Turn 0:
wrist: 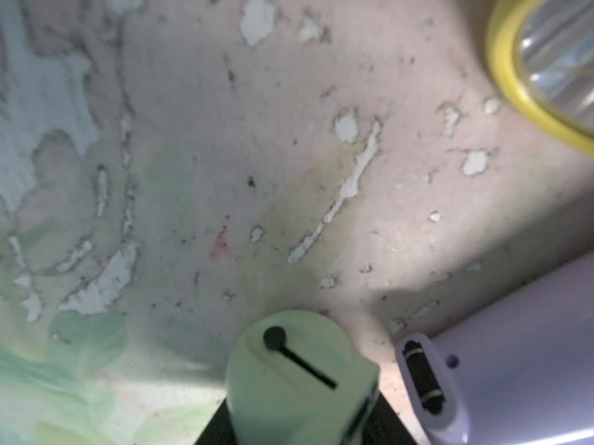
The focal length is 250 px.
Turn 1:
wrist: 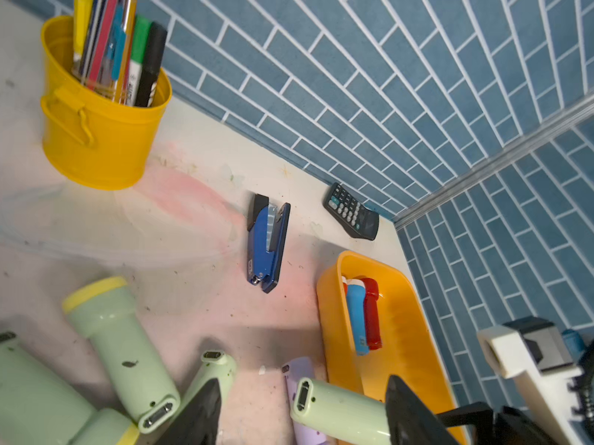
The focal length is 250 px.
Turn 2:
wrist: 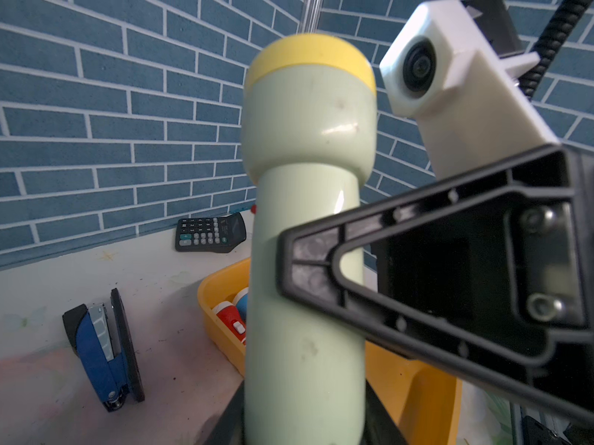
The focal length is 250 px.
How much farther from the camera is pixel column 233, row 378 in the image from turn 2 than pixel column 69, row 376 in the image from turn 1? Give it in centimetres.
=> 12.4
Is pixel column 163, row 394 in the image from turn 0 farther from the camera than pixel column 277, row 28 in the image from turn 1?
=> no
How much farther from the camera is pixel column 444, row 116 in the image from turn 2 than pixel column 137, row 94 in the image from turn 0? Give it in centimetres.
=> 5.4
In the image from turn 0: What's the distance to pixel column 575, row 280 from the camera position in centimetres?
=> 6.4
